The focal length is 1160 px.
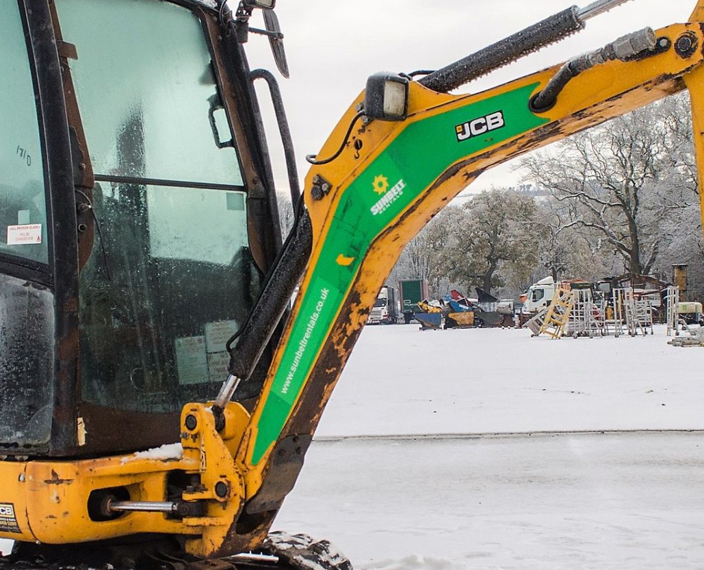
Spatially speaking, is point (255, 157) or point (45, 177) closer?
point (45, 177)

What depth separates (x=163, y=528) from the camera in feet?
14.7

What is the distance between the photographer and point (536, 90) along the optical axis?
12.3ft

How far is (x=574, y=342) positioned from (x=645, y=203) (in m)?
30.4

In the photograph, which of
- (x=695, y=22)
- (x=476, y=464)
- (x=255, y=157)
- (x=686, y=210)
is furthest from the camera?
(x=686, y=210)

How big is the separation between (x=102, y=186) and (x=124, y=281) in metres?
0.38

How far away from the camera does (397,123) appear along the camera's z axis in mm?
4118

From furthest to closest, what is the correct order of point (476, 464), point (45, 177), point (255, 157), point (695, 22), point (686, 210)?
point (686, 210)
point (476, 464)
point (255, 157)
point (45, 177)
point (695, 22)

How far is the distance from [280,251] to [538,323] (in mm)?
35797

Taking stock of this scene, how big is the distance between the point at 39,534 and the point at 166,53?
2069 mm

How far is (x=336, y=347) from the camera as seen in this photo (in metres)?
4.31

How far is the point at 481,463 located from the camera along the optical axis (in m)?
10.7

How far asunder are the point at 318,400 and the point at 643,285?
55920 millimetres

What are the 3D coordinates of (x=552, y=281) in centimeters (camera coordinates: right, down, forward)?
(1007, -18, 5836)

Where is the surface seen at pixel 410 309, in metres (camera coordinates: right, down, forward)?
(3.39, 1.41, 66.92)

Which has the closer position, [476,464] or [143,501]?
[143,501]

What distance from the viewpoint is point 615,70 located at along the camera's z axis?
3629mm

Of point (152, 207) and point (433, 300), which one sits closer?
point (152, 207)

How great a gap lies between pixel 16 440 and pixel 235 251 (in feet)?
4.11

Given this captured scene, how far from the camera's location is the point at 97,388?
4.45 m

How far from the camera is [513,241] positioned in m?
61.5

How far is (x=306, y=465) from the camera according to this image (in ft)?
36.6

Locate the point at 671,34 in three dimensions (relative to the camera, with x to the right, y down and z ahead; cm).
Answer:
(96, -75, 352)
